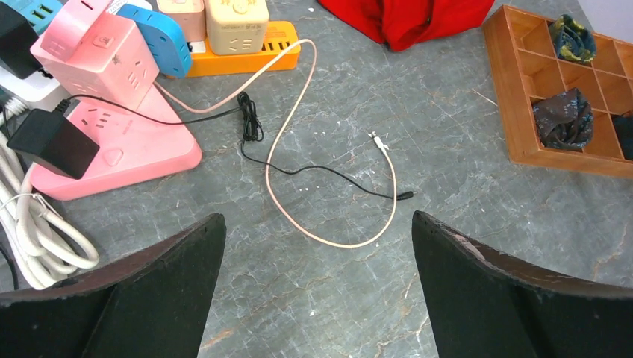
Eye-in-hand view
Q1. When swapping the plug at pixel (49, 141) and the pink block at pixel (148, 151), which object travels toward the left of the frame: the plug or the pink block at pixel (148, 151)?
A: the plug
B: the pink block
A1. B: the pink block

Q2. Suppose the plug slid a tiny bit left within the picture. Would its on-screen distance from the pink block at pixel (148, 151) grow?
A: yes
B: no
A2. A: yes

